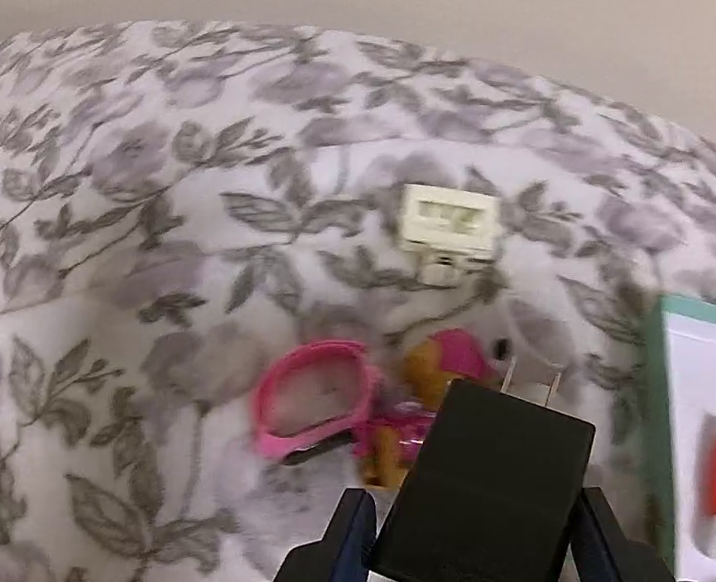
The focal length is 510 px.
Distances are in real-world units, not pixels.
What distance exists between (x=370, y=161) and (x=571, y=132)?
16.7 centimetres

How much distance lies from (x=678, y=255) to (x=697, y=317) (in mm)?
64

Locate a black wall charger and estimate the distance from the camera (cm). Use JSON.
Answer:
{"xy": [483, 505], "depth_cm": 10.0}

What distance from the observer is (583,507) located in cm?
9.3

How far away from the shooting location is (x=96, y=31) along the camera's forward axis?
0.448 m

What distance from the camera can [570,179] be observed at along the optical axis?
32.3 cm

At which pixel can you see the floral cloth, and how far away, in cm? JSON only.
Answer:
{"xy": [57, 298], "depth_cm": 27.0}

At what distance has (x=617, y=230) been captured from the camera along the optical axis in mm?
303

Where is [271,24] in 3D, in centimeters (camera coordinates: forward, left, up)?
(43.4, 9.3, 25.3)

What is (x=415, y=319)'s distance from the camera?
0.266 m

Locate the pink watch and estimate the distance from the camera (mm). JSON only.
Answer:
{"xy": [314, 401], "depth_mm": 240}

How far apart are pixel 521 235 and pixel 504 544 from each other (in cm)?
23.2

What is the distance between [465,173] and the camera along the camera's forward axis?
0.321m

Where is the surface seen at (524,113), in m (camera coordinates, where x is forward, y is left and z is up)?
(0.367, -0.122, 0.142)

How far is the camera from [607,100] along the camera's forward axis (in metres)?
0.392

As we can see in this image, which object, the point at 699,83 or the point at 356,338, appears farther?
the point at 699,83

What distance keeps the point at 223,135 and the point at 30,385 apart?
0.204 m

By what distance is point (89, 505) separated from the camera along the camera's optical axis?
20.9cm

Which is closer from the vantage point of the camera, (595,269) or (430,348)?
(430,348)

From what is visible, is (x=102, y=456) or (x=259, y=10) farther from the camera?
(x=259, y=10)
